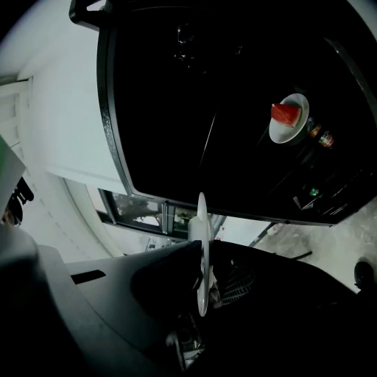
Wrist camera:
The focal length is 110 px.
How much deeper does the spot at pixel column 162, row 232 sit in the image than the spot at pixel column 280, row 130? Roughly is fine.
About 1247 millimeters.
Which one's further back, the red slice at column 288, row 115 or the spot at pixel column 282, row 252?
My answer is the spot at pixel column 282, row 252.
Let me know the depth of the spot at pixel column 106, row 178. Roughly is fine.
723 millimeters or so.
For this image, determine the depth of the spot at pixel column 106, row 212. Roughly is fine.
About 1365 millimeters.
